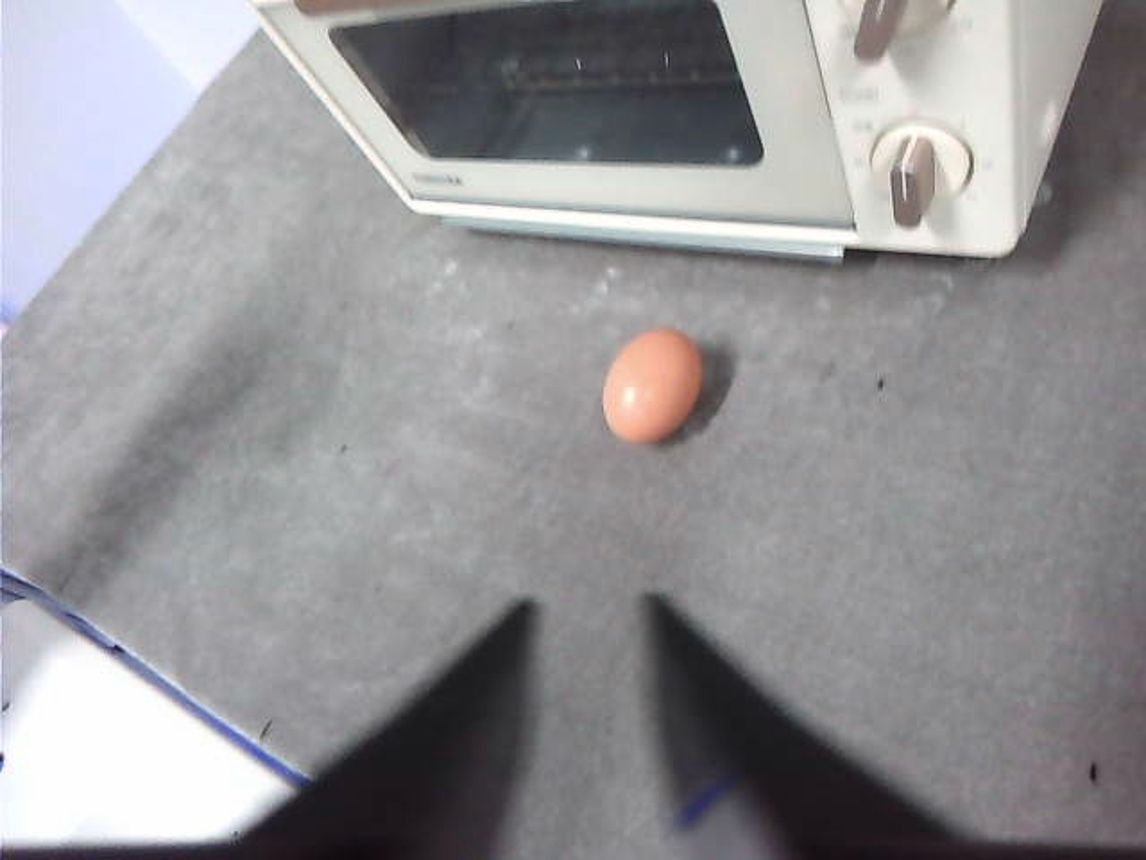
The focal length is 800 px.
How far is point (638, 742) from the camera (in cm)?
31.8
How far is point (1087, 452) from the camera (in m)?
0.30
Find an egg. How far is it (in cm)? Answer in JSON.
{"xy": [650, 384], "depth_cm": 36.3}
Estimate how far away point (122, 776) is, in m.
0.42
